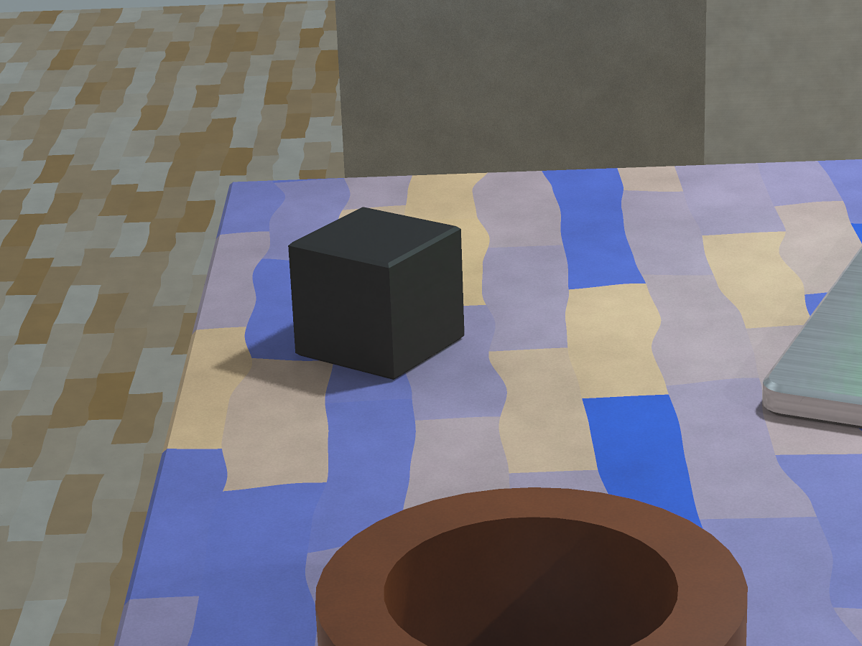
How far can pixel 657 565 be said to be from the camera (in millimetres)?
561

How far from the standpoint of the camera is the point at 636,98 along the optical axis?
267.2 centimetres

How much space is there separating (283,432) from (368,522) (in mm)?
76

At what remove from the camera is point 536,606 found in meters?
0.591

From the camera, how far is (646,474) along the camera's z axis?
70.6cm

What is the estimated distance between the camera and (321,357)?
0.800m

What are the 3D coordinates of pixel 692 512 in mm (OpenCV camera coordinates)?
(84, 61, 680)

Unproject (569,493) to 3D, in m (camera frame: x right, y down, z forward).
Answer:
(0.039, 0.048, 0.593)

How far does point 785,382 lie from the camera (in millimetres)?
741

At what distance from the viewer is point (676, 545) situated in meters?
0.563

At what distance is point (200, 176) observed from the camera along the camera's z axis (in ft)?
12.790

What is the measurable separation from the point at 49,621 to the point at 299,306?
5.675 ft

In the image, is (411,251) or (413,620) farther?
(411,251)

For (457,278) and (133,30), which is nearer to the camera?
(457,278)

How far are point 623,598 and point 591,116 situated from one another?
2.134 meters

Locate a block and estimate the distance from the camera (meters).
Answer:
(377,291), 0.772 meters

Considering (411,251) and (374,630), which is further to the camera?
(411,251)

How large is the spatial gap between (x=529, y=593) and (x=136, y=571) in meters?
0.137
